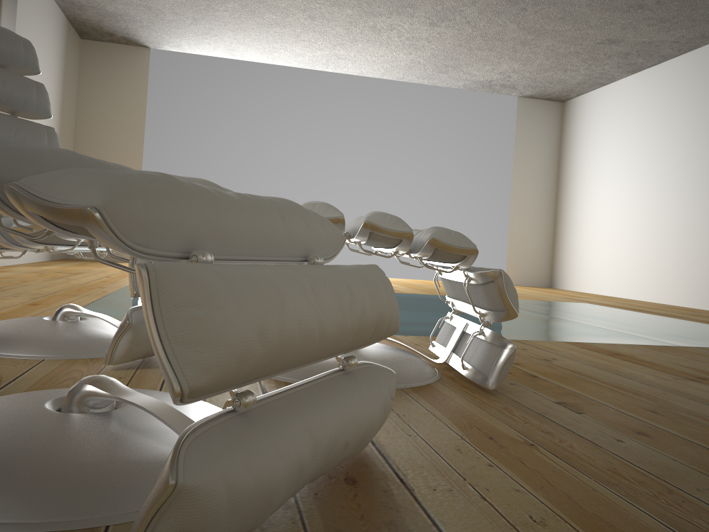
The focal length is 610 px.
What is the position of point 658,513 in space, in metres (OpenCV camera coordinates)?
(0.41, 0.36, 0.82)

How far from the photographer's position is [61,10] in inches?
236

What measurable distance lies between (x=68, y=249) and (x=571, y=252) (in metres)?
7.01

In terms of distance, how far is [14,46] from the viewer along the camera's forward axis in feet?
6.51

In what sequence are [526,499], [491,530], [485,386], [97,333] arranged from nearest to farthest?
[491,530], [526,499], [485,386], [97,333]

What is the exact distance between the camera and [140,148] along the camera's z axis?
697 centimetres

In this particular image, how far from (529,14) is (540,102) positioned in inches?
113

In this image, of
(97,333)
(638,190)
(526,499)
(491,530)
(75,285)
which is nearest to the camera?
(491,530)

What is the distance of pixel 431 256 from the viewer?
4.99 ft

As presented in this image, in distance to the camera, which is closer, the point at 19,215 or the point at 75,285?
the point at 19,215

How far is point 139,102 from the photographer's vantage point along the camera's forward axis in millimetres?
6965

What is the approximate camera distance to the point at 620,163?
6837 mm

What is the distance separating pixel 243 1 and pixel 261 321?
541 centimetres

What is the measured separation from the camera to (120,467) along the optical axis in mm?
746

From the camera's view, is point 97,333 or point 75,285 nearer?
point 97,333

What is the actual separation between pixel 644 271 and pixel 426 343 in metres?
4.92

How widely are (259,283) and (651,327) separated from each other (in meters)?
3.39

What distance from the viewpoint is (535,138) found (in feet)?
26.3

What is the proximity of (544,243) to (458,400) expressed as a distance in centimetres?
706

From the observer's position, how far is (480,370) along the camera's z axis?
4.90 feet

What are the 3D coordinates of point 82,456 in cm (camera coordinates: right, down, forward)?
(-33, 26, 75)

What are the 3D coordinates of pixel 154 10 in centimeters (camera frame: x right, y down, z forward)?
(-189, -224, 580)

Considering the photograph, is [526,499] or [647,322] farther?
[647,322]
